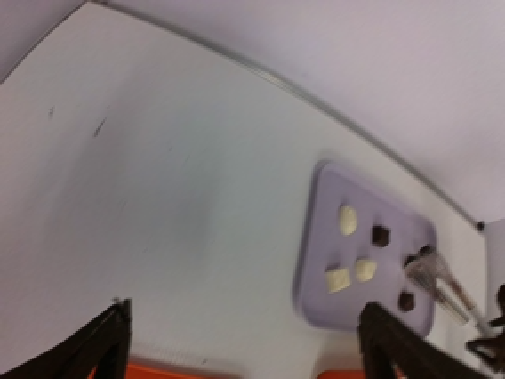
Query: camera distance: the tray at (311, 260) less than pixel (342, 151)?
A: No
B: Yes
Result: B
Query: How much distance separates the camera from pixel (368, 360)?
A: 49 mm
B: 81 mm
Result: B
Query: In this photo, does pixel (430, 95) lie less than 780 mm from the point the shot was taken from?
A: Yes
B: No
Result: A
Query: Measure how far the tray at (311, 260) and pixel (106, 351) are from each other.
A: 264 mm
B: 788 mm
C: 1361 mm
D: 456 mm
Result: A
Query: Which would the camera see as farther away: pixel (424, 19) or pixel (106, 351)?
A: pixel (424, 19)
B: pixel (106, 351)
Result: A
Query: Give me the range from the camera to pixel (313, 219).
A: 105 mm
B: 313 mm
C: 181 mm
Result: B
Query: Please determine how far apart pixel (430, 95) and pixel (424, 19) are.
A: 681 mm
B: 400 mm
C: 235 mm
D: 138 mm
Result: D
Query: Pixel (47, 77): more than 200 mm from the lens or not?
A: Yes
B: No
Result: A
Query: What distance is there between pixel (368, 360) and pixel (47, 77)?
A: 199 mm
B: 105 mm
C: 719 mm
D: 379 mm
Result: D
